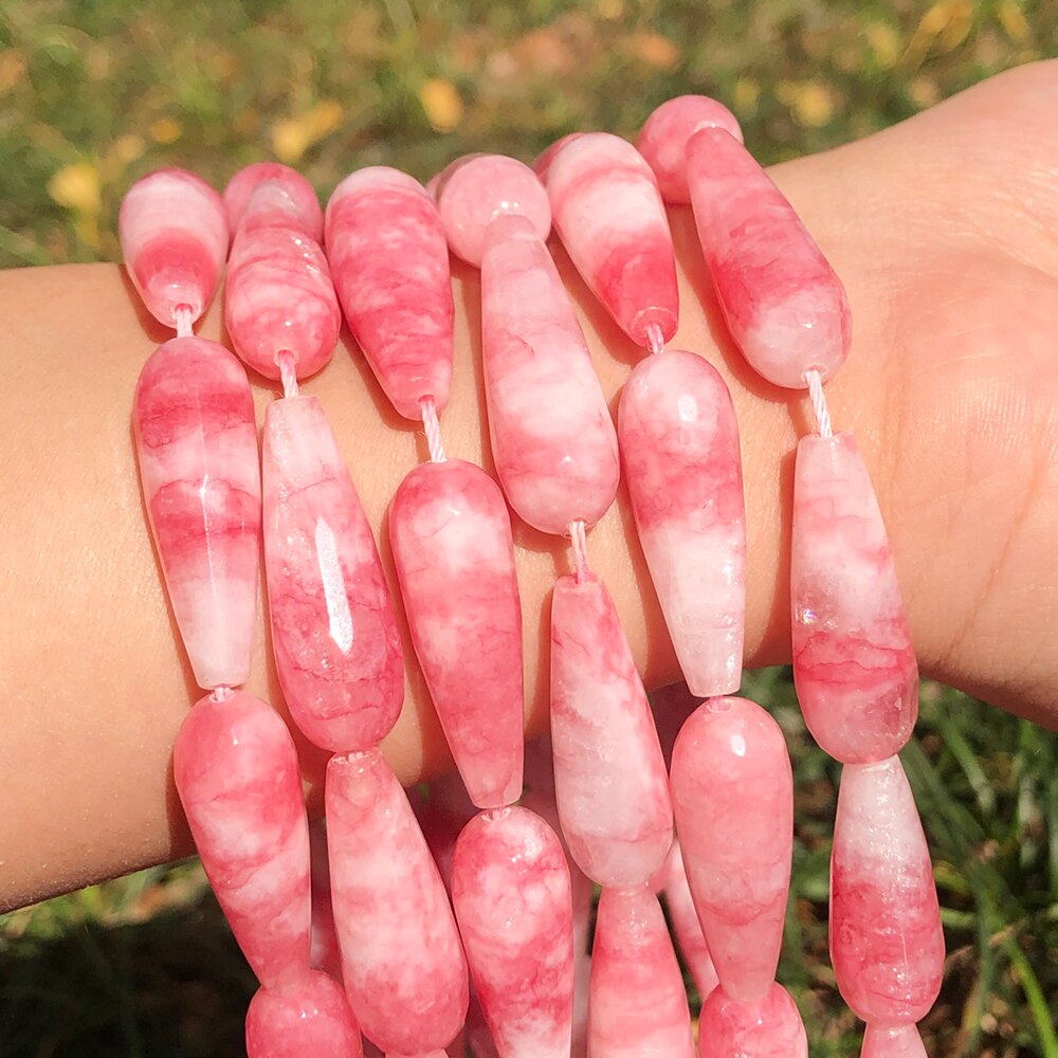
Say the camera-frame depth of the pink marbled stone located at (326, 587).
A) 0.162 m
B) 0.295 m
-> A
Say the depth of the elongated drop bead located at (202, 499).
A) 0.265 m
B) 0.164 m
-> B
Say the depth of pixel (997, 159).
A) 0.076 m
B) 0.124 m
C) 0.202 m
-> C
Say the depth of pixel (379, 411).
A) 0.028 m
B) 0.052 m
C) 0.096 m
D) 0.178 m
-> D
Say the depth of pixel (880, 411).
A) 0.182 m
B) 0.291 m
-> A
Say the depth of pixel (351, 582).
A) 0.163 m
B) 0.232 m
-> A
